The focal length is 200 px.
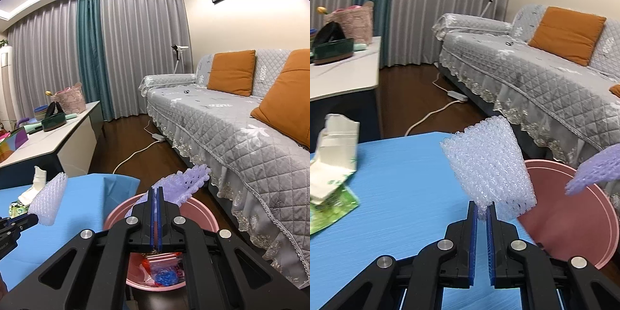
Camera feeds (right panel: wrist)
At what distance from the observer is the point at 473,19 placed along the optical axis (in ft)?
4.612

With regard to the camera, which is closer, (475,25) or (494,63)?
(494,63)

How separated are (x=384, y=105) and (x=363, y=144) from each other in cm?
92.4

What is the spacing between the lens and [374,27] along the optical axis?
4.889 ft

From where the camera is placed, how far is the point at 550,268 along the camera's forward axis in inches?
2.34

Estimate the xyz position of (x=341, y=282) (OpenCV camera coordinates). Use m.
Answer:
(-0.130, 0.127, 0.137)

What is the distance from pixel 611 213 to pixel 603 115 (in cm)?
27.4

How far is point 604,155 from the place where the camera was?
0.659ft

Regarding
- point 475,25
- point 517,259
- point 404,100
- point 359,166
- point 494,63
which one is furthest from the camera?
point 475,25

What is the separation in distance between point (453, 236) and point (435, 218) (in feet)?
0.461

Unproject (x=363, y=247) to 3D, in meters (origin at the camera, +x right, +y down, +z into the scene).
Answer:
(-0.112, 0.099, 0.174)

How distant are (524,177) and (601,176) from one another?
12.9 centimetres

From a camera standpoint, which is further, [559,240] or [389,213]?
[559,240]

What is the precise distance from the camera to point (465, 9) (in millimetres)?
1738

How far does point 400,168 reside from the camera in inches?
10.88

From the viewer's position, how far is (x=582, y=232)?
13.72 inches

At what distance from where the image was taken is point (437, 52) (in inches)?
77.46

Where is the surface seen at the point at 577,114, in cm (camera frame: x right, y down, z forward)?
(32.9, -12.3, 50.0)

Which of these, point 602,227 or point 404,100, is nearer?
point 602,227

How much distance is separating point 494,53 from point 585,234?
0.825 meters

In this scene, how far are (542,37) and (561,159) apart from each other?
3.362 feet

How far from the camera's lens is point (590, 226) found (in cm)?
32.7

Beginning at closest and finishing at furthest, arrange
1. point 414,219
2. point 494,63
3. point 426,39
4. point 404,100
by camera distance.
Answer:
point 414,219 → point 494,63 → point 404,100 → point 426,39
